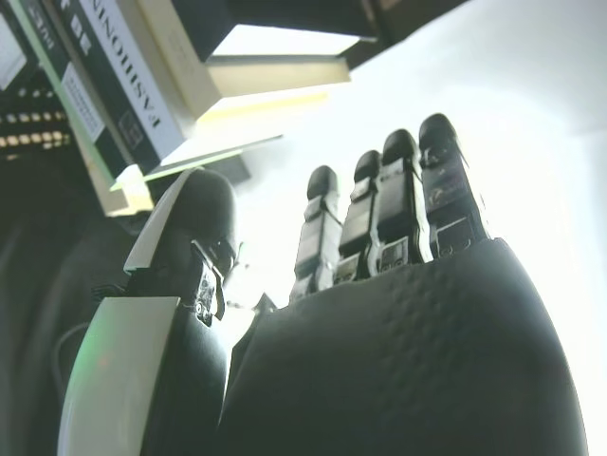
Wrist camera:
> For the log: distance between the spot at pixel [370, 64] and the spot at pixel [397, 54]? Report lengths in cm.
Somewhere around 4.1 cm.
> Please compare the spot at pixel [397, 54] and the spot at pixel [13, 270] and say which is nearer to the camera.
It's the spot at pixel [397, 54].
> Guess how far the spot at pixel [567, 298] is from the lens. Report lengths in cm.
About 44.8 cm.
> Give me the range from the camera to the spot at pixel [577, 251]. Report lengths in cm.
That's 41.0 cm.
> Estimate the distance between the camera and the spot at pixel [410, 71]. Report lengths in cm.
It's 41.3 cm away.
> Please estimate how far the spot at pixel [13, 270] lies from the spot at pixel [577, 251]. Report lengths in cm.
Roughly 114.4 cm in a straight line.
